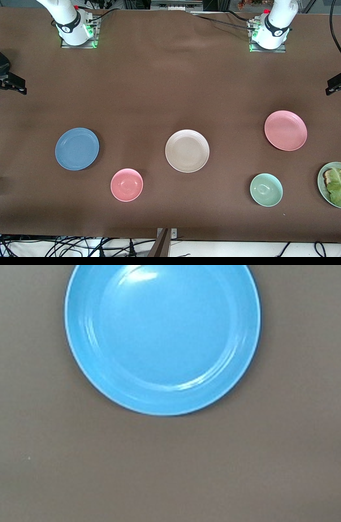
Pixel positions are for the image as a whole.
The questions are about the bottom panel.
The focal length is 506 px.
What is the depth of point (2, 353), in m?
0.54
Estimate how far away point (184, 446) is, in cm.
56.2
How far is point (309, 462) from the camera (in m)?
0.56
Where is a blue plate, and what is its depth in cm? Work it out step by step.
Location: (163, 316)
Edges: (64, 315), (260, 315)
Span in pixels = 260 − 64 = 196 px
True span ≈ 20.0 cm
Distance = focal length × true span / span in pixels = 506 × 20.0 / 196 = 51.6 cm
